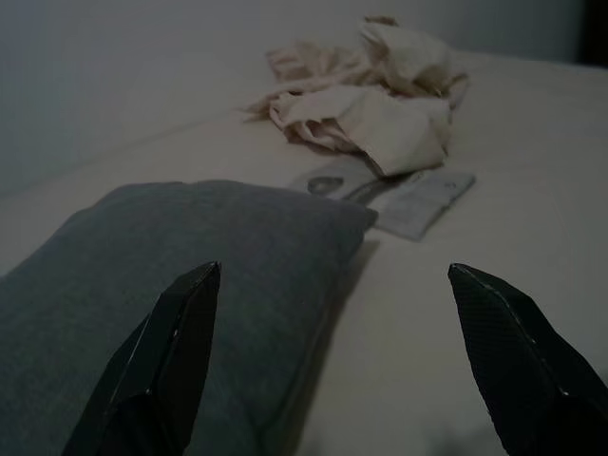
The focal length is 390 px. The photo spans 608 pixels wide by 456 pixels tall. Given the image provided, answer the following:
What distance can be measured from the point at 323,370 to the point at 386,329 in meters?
0.058

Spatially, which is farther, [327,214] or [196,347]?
[327,214]

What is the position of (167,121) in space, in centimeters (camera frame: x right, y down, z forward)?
(-30.7, -22.8, 86.8)

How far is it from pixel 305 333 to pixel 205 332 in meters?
0.156

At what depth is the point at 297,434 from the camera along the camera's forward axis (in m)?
0.239

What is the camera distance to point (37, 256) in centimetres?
31.0

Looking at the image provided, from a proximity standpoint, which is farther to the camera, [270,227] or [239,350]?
[270,227]

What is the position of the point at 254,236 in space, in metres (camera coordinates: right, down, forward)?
(-0.036, 0.010, 0.278)

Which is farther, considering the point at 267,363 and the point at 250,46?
the point at 250,46

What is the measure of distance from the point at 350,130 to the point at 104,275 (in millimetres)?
382

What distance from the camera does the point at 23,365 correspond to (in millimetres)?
204

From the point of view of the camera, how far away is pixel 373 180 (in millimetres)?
489

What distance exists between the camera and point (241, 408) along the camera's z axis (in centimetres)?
19.2

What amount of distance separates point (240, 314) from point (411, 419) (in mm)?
122

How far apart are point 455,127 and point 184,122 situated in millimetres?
589

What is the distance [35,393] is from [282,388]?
12.2 centimetres

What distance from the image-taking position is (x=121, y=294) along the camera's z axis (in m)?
0.240

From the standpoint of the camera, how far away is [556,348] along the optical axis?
0.074 metres

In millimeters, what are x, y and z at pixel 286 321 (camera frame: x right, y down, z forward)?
(-11, 60, 235)

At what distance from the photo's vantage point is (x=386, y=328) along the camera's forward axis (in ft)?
0.962

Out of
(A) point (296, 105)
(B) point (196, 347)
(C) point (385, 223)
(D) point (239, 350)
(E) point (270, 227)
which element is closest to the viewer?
(B) point (196, 347)

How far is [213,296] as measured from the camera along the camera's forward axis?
105 mm

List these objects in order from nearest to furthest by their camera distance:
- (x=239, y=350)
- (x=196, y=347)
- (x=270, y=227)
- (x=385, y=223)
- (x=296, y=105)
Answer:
(x=196, y=347) → (x=239, y=350) → (x=270, y=227) → (x=385, y=223) → (x=296, y=105)
